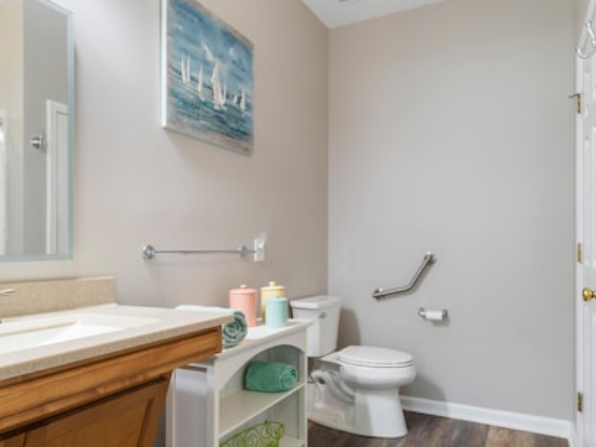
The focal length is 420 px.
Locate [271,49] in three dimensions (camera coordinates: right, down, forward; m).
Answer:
(-0.14, -0.99, 2.49)

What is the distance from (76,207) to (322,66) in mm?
2106

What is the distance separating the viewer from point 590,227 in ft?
5.51

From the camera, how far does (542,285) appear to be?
7.51ft

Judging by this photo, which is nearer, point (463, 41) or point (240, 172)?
point (240, 172)

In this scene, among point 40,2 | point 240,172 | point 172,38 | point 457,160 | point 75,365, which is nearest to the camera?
point 75,365

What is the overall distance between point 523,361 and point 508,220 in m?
0.83

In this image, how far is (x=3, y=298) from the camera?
1.22m

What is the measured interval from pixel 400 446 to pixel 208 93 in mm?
2007

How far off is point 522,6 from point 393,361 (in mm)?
2184

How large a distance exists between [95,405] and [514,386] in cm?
226

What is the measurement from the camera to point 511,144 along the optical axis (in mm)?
2424

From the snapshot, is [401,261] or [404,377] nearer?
[404,377]

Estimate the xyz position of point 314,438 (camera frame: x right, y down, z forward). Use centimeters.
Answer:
(10, 119, 227)

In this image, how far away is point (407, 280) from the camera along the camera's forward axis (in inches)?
106

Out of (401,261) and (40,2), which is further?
(401,261)

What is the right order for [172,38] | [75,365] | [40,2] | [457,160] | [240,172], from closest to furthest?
1. [75,365]
2. [40,2]
3. [172,38]
4. [240,172]
5. [457,160]

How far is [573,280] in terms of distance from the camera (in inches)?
86.7

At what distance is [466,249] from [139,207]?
186 cm

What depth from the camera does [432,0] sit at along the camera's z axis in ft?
8.84

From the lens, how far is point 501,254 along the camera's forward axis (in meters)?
2.41

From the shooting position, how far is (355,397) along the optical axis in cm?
234

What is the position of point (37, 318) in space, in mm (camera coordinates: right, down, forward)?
(-708, 265, 1212)
